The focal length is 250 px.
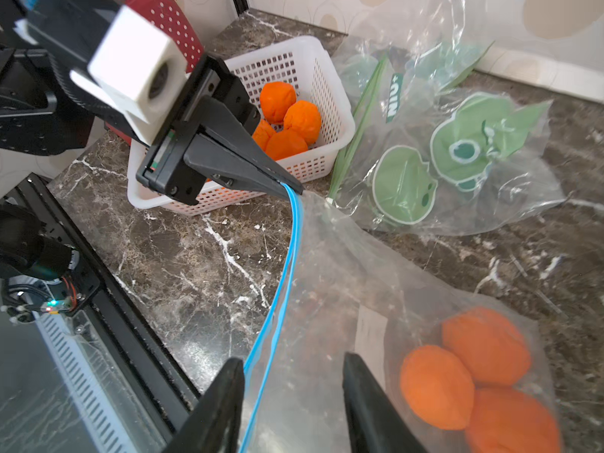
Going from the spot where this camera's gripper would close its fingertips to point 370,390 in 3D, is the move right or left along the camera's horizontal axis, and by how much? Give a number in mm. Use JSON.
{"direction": "right", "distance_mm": 23}

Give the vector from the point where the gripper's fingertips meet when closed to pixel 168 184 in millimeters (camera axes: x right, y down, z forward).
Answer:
(-88, -77, 74)

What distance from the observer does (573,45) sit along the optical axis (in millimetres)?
440

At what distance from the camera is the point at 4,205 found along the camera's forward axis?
13.33 inches

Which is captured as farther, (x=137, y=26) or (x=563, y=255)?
(x=563, y=255)

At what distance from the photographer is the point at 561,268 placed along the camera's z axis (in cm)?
33.8

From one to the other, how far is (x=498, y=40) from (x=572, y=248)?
387mm

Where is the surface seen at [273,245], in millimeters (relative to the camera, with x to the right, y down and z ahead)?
(-47, 29, 412)

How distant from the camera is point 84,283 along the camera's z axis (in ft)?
1.391

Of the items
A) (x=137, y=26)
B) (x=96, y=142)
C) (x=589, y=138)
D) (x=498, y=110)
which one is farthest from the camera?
(x=96, y=142)

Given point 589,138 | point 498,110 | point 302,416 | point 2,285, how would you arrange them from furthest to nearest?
point 2,285
point 589,138
point 498,110
point 302,416

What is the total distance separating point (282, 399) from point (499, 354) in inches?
9.73

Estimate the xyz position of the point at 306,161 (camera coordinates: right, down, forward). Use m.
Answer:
(0.005, -0.089, 0.373)

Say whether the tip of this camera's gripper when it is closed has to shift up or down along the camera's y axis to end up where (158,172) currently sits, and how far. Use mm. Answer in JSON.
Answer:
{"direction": "up", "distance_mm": 85}

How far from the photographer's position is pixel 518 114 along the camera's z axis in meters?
0.359

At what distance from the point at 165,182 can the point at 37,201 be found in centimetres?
62.5

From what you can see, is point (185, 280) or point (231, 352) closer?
point (231, 352)

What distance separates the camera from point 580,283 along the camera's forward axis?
328mm

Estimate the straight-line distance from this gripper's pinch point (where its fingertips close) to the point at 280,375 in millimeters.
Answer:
274

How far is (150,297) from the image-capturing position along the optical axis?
40.8cm

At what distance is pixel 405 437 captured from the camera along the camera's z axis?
0.203ft

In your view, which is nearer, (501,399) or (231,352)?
(501,399)

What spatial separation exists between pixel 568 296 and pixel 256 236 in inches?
16.61

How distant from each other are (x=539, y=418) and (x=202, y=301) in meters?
0.403

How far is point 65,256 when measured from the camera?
42.9 centimetres

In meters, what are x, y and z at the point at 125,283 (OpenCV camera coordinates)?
(-0.305, 0.092, 0.426)

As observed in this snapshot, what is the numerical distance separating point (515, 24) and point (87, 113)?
0.666m
